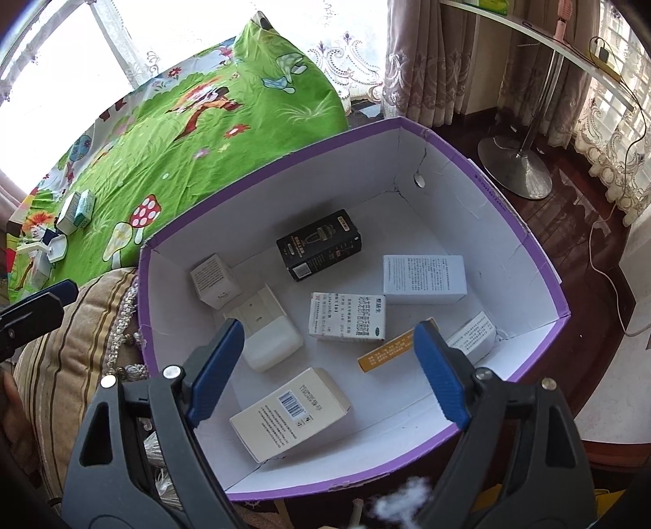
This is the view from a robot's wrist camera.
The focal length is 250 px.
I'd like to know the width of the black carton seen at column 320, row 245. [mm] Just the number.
50
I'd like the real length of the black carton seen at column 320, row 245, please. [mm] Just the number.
81
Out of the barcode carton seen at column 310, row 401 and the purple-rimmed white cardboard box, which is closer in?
barcode carton
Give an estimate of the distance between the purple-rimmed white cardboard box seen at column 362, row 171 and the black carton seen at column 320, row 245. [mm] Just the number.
96
